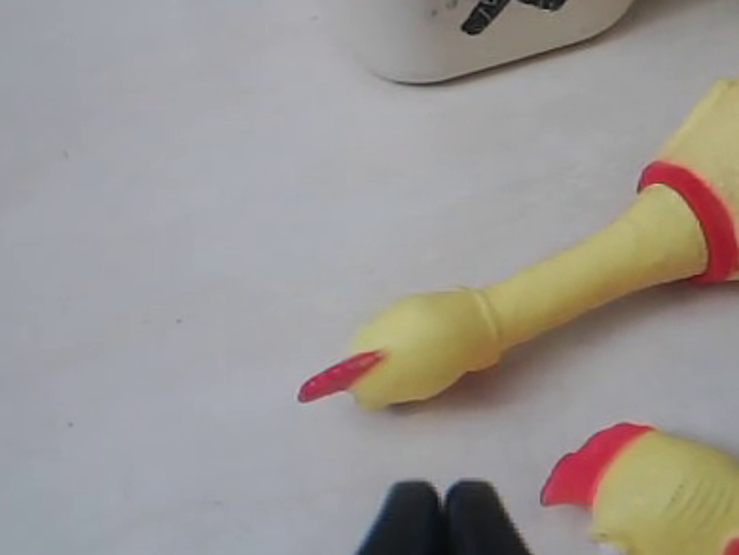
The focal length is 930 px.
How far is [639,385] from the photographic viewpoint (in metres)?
0.359

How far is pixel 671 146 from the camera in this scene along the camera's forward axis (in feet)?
1.163

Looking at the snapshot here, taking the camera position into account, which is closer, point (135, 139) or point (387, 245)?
point (387, 245)

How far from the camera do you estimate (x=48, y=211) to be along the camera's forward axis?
462 mm

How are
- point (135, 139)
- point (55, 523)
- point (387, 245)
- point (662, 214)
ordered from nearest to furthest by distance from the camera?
point (662, 214) → point (55, 523) → point (387, 245) → point (135, 139)

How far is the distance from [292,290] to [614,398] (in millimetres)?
146

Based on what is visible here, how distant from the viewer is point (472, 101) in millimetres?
457

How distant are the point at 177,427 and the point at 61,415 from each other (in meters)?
0.051

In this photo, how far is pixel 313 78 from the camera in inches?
19.02

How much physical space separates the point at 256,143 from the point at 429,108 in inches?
3.40

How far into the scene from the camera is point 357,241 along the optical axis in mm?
421

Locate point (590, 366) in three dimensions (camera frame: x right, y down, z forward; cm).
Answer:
(8.8, 3.6, 36.7)

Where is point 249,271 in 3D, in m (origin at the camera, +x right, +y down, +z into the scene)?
(-0.054, -0.002, 0.422)

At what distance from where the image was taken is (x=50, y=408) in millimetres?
400

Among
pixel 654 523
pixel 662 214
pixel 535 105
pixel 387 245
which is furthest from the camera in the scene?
pixel 535 105

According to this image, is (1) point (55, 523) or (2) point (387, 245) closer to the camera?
(1) point (55, 523)

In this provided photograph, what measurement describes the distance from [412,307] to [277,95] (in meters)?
0.193

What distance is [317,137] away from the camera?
46.0 cm

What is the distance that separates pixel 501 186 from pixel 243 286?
12.5cm

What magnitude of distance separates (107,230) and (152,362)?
0.264 ft

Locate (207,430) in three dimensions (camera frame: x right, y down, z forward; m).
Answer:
(-0.065, 0.062, 0.381)

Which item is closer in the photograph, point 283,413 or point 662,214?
point 662,214

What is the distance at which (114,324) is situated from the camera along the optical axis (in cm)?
41.8
